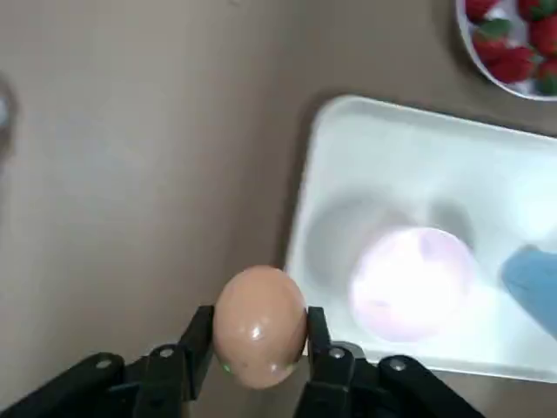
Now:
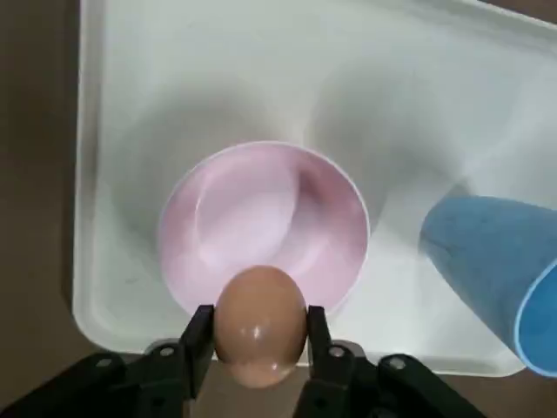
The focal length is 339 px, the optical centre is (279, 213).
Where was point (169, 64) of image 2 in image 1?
[350, 175]
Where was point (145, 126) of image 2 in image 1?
[332, 211]
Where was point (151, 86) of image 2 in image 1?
[338, 188]
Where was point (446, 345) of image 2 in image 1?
[517, 357]
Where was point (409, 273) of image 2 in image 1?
[490, 303]
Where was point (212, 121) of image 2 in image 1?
[371, 207]
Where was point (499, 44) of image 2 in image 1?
[554, 155]
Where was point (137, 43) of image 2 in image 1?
[333, 165]
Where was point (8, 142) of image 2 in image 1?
[251, 221]
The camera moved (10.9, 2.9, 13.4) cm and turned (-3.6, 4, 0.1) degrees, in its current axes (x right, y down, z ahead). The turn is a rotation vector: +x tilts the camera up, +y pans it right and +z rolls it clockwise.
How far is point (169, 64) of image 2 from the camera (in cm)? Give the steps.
In image 1: (350, 175)
Lens distortion: small
Corrected for the turn = (350, 175) rotated by (3.6, -4, -0.1) degrees = (326, 154)
Parallax in x = 326 - 169 = 157 px
Pixels from centre = 326 - 279 = 47 px
Depth = (focal length × move right - pixels from centre × move ahead) / parallax = (339 × 10.9 - 47 × 13.4) / 157 = (3695.1 - 629.8) / 157 = 3065.3 / 157 = 19.5 cm
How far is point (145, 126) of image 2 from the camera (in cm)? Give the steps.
In image 1: (332, 211)
Lens distortion: small
Corrected for the turn = (332, 211) rotated by (3.6, -4, -0.1) degrees = (308, 190)
Parallax in x = 308 - 145 = 163 px
Pixels from centre = 308 - 279 = 29 px
Depth = (focal length × move right - pixels from centre × move ahead) / parallax = (339 × 10.9 - 29 × 13.4) / 163 = (3695.1 - 388.6) / 163 = 3306.5 / 163 = 20.3 cm
